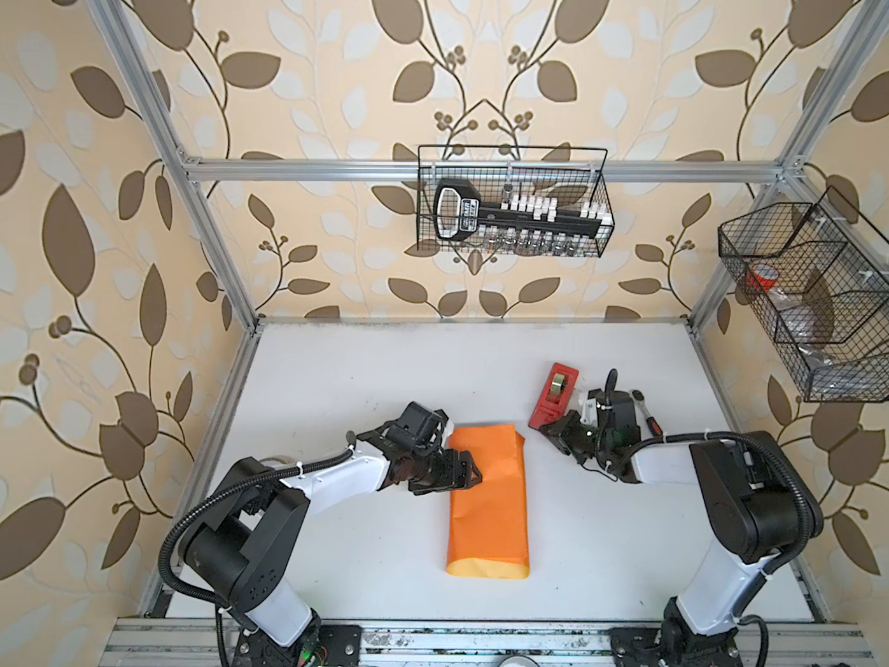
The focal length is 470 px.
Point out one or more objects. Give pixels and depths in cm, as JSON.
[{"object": "socket set black rail", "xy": [459, 214], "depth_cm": 85.8}]
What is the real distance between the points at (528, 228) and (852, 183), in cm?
54.2
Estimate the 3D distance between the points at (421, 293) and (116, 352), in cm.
66.4
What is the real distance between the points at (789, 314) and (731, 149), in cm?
39.9
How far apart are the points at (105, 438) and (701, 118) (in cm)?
117.6
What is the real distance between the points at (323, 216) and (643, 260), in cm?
74.8
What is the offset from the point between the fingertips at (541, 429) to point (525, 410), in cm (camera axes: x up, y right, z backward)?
3.3, -2.1, -6.4
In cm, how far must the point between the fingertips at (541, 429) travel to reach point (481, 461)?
16.9
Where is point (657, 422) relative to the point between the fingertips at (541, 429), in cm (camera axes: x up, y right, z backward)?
1.0, 26.0, -3.2
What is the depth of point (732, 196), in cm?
99.0
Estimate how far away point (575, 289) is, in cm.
118.9
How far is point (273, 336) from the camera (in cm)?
122.1
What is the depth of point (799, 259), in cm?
86.5
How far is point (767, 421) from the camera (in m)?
1.00
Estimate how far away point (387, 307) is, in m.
1.23
